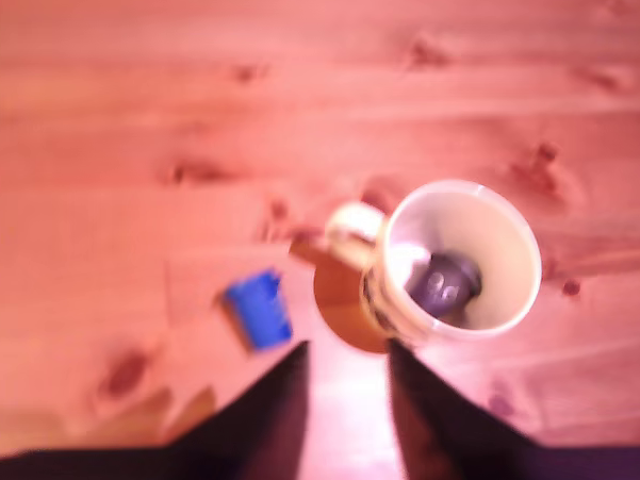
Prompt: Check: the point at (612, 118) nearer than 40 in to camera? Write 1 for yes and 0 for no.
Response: 1

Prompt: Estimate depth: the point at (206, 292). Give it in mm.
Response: 296 mm

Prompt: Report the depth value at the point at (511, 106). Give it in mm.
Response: 393 mm

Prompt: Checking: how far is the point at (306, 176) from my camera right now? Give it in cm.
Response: 33.8 cm

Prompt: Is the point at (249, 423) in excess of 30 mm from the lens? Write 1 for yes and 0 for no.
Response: 1

